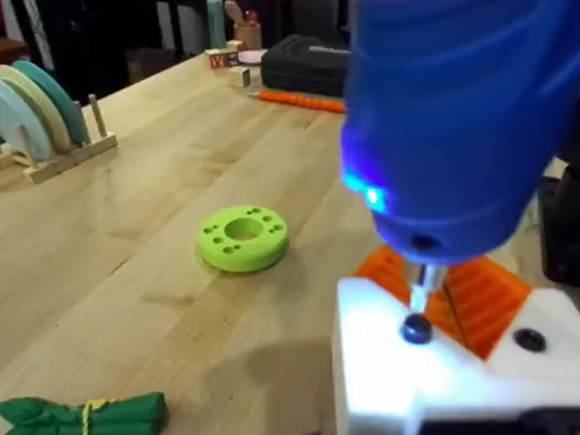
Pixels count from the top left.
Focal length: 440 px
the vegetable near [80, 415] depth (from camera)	28.6 cm
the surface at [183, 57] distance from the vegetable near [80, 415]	242.8 cm
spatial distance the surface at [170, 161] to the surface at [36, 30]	254.5 cm
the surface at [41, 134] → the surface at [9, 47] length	113.2 cm
